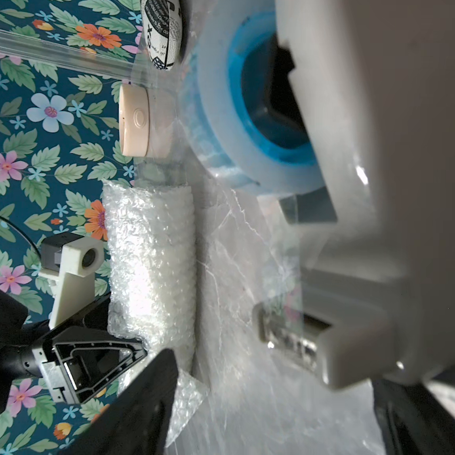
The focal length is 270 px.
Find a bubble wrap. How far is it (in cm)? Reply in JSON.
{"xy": [149, 216], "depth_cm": 21.9}
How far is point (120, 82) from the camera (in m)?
0.769
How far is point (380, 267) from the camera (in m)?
0.062
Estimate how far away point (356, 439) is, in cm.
10.5
